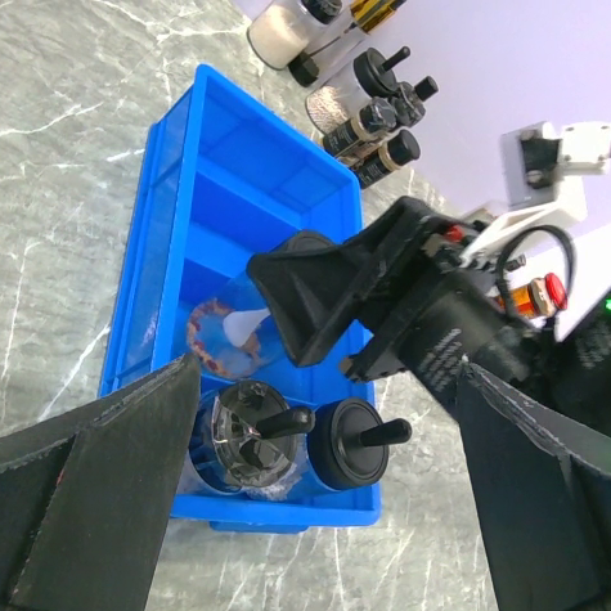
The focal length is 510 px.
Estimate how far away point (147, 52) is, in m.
0.487
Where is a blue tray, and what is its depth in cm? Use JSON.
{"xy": [224, 153], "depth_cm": 48.7}
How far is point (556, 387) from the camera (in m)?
0.198
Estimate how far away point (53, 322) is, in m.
0.334
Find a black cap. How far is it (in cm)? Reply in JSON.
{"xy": [372, 70], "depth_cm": 61.8}
